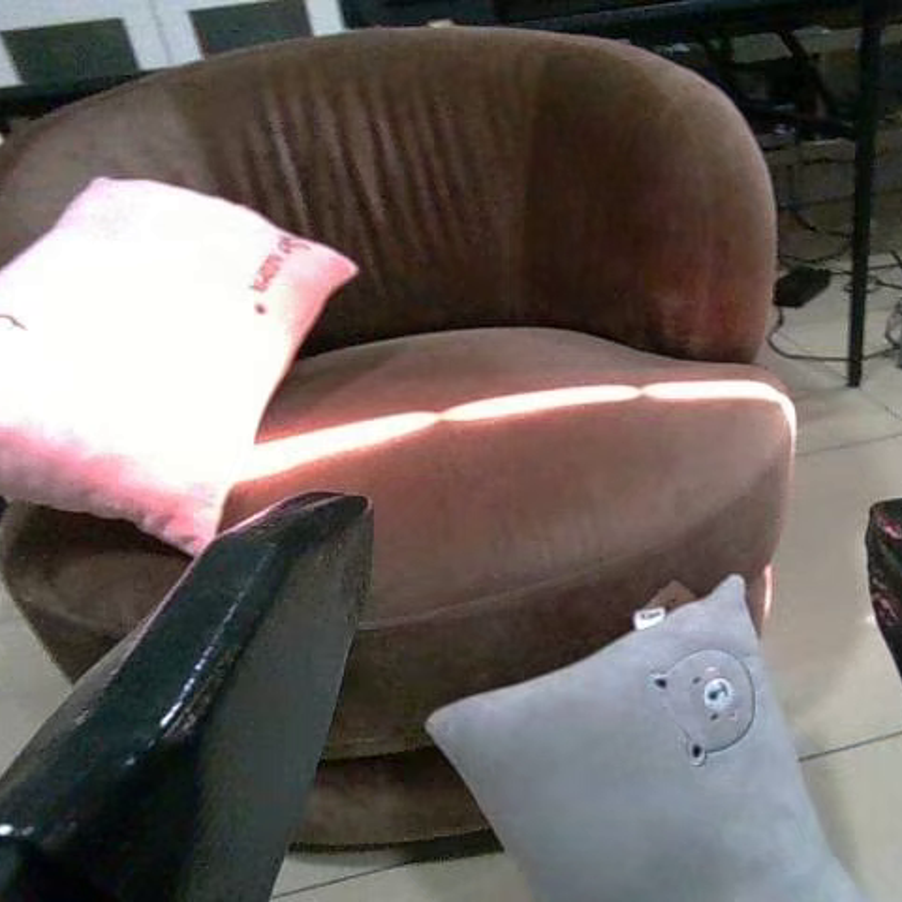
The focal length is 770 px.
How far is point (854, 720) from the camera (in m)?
0.85
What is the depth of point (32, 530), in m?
0.65
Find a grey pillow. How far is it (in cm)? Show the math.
Location: (658, 780)
Endpoints: (505, 850), (791, 741)
Size in pixels = sqrt((791 - 505)^2 + (850 - 741)^2) = 306 px
Physical size: about 22.5 cm
Distance from the camera = focal length * physical size / size in pixels = 770 * 22.5 / 306 = 56.6 cm
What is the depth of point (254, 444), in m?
0.68
